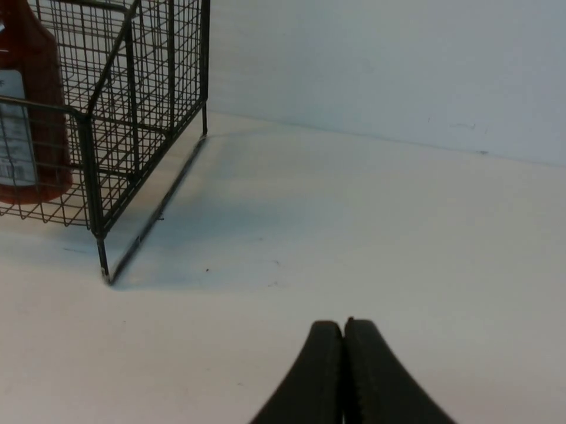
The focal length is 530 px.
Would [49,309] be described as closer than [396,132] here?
Yes

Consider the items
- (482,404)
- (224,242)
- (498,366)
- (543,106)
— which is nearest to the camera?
(498,366)

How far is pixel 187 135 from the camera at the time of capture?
53.0 centimetres

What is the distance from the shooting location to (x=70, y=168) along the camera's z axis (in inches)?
14.33

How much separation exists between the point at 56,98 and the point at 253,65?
24.5 cm

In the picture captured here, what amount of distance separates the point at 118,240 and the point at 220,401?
0.509 feet

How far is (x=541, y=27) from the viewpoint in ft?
1.582

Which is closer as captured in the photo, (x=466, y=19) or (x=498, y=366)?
(x=498, y=366)

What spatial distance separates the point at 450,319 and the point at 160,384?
0.188m

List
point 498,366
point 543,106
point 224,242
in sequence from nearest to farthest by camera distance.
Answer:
point 498,366, point 224,242, point 543,106

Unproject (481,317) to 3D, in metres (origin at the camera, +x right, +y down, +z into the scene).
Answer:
(0.134, 0.072, 0.354)

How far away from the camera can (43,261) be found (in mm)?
354

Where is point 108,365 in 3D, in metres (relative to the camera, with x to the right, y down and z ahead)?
(-0.093, 0.082, 0.291)

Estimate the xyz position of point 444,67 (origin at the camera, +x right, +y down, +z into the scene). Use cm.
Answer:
(15.9, -14.2, 51.8)

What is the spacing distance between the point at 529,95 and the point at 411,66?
0.122m

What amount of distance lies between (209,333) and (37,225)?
156 mm

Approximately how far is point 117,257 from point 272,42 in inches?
10.88

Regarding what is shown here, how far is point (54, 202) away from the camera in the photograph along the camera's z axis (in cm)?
40.7

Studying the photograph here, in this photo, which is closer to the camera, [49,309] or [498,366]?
[498,366]

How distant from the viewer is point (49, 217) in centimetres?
39.2

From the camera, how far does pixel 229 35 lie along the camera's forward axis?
1.751ft

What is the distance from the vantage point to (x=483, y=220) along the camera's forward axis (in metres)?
0.457

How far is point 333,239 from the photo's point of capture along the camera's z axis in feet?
1.343
